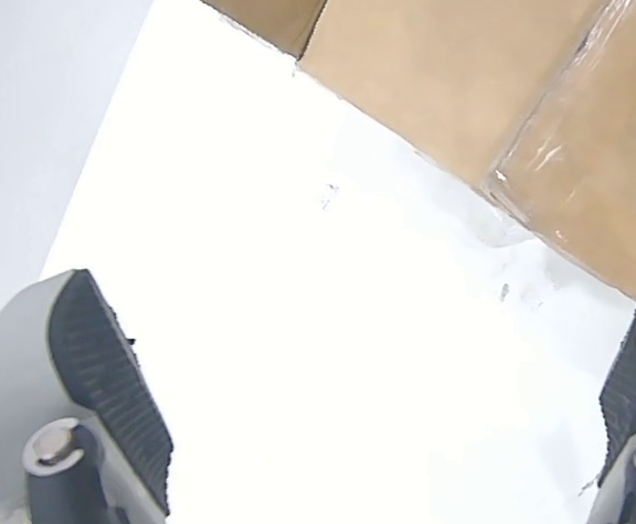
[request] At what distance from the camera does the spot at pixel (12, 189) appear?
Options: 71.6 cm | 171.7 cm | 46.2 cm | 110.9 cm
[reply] 171.7 cm
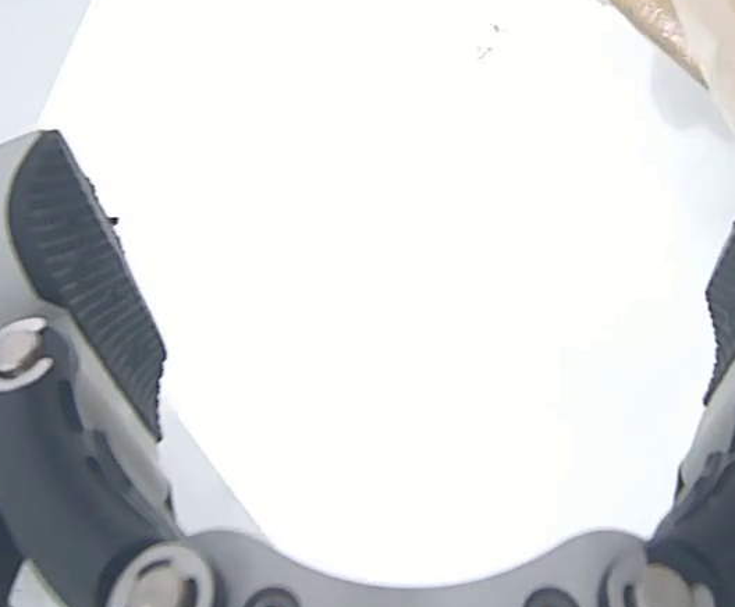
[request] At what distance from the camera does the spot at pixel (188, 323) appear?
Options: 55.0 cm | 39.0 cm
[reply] 55.0 cm
